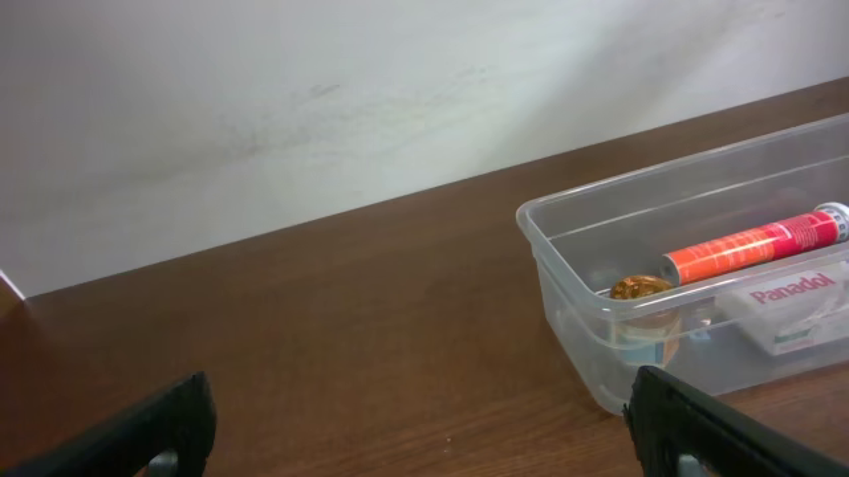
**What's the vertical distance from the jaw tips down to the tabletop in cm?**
17.4 centimetres

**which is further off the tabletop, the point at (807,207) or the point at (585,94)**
the point at (585,94)

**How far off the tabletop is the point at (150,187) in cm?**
10.6 centimetres

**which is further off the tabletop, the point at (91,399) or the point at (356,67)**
the point at (356,67)

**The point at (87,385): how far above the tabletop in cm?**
0.0 centimetres

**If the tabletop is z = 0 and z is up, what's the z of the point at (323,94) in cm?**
16.2 centimetres

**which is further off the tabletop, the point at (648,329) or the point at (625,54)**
the point at (625,54)

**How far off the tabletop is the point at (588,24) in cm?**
16.2 centimetres

